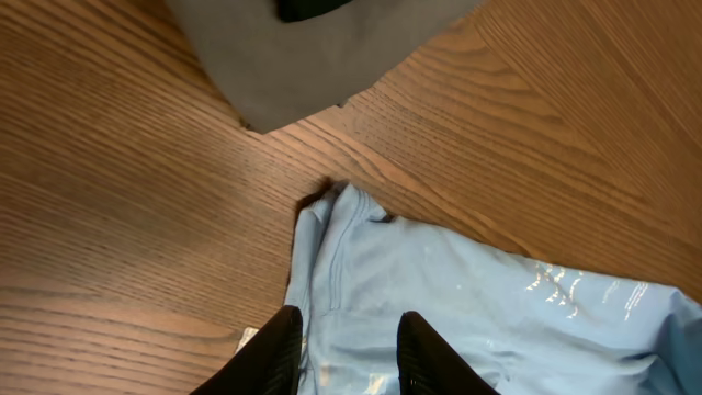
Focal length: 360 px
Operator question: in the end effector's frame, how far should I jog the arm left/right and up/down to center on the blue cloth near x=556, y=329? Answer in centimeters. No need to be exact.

Right by 23 cm, down by 24 cm.

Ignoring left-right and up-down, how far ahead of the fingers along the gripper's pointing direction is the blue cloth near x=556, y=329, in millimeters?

225 mm.

